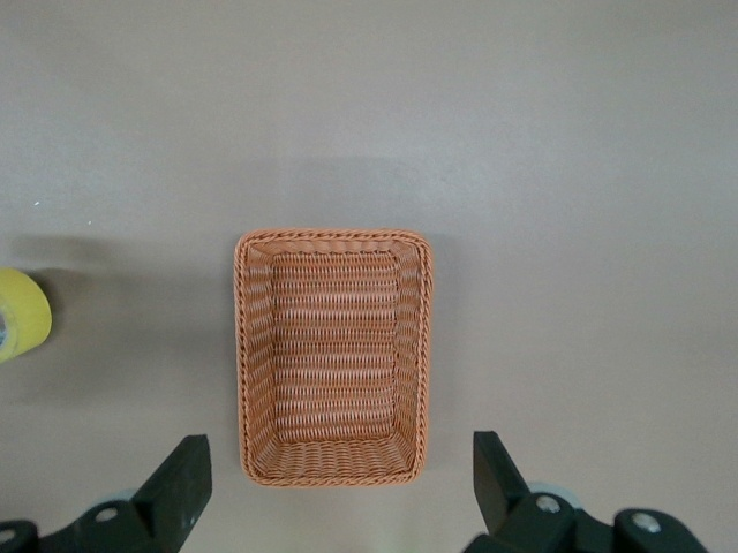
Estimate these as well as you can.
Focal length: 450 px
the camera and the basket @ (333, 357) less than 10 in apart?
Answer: no
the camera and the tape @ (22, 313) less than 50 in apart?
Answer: yes
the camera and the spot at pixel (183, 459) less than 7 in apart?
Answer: yes
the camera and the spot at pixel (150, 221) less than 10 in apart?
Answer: no
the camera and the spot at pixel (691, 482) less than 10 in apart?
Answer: no
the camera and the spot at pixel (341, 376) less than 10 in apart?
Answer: no
